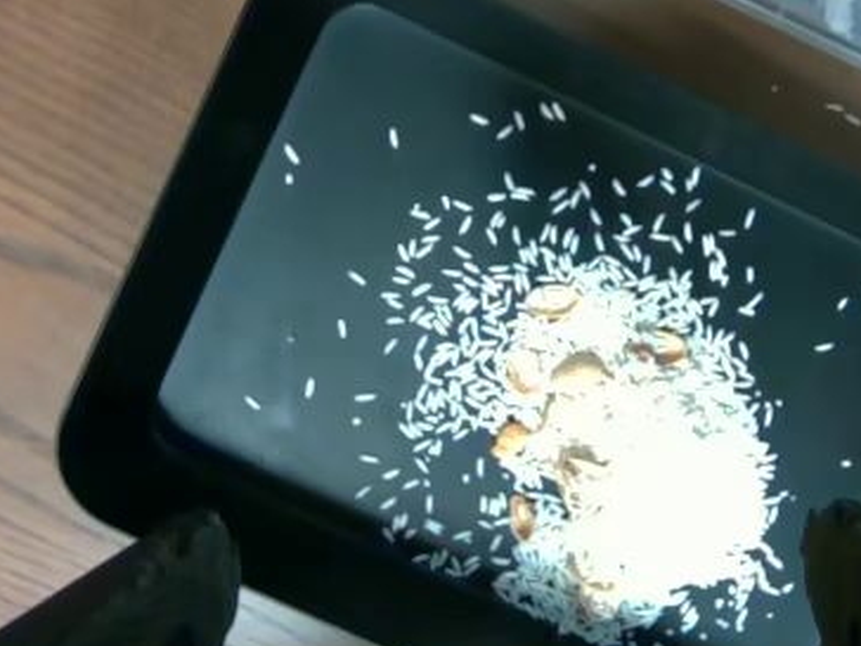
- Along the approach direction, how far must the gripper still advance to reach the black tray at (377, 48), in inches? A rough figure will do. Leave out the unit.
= 7
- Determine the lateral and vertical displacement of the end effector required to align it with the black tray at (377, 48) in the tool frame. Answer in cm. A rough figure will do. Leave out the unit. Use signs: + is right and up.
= -4, 3
